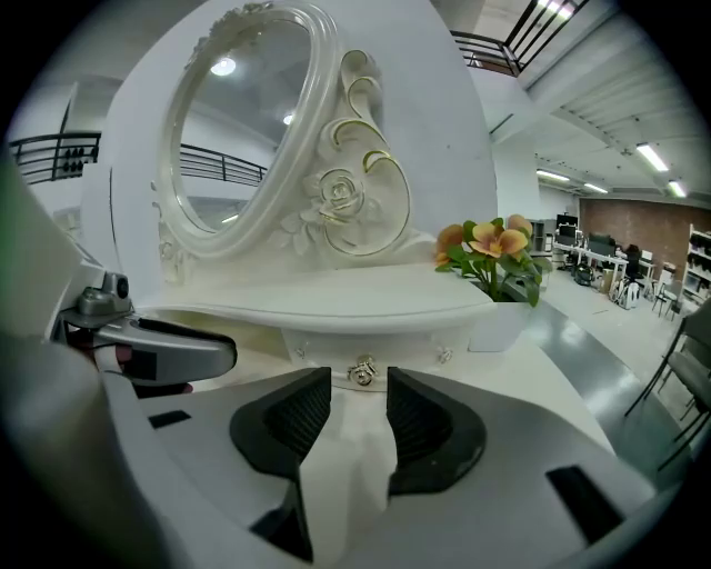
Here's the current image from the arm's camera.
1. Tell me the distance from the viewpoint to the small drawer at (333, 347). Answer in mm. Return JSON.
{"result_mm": 127}
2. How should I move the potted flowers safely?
Hold them by the white pot rather than by the petals or leaves, and keep the pot upright.
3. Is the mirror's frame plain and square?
No, it's oval and ornate.
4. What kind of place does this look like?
A large indoor office or workshop space
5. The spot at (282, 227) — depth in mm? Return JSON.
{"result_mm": 231}
